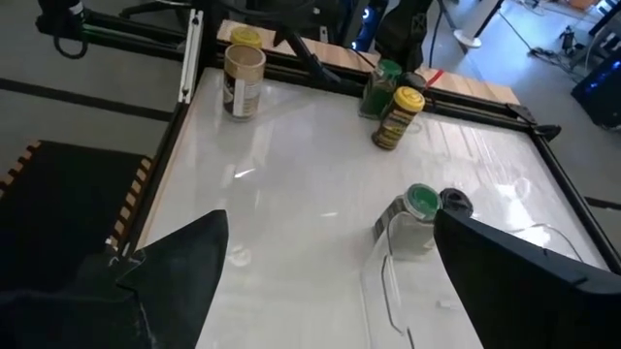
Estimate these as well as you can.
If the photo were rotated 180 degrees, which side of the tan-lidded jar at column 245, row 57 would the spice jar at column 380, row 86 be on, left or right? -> Left.
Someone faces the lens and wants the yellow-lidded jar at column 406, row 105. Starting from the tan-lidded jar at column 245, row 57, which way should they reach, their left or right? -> Left.
